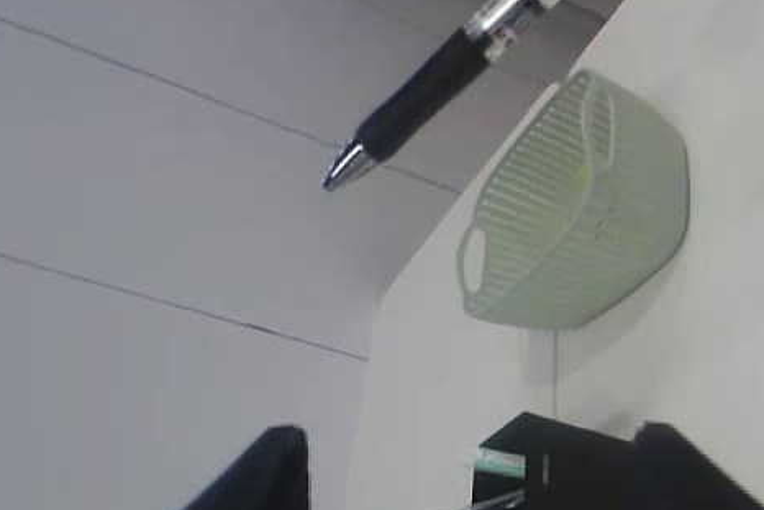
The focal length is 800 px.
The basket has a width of 207 millimeters.
